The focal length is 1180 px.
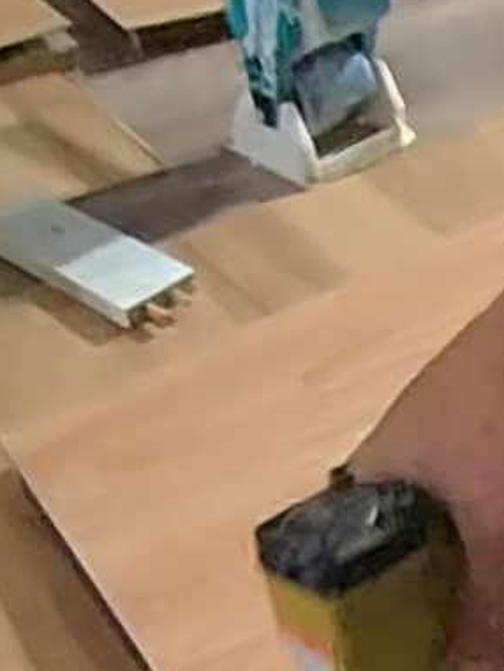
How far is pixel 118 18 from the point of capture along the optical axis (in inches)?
42.09

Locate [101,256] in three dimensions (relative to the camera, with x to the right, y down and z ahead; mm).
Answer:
(-97, -50, 792)

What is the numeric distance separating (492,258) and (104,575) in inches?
12.92

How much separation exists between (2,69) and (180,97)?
0.502ft

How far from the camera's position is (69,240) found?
83.7 cm

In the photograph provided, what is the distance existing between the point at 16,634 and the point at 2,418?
0.164 m

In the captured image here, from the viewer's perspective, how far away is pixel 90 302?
2.521 ft

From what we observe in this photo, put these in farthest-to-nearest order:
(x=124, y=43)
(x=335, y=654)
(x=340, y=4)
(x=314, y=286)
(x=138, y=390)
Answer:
(x=124, y=43) > (x=340, y=4) > (x=314, y=286) > (x=138, y=390) > (x=335, y=654)

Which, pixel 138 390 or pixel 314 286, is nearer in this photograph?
pixel 138 390

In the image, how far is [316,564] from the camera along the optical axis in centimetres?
32.2

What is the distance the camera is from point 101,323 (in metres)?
0.759

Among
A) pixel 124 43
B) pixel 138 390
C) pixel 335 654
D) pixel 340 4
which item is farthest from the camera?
pixel 124 43

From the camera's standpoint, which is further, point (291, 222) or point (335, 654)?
point (291, 222)

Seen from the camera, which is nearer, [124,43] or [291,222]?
[291,222]

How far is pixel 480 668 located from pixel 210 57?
827mm

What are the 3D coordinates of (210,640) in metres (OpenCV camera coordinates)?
(-0.019, 0.136, 0.522)

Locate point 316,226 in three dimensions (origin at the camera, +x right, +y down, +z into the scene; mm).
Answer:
(45, -74, 824)

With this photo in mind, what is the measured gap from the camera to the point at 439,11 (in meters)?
1.118

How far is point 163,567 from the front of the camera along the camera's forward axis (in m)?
0.560

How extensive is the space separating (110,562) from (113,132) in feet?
1.591

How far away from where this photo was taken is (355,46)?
0.896 meters

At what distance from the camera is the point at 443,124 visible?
950 mm
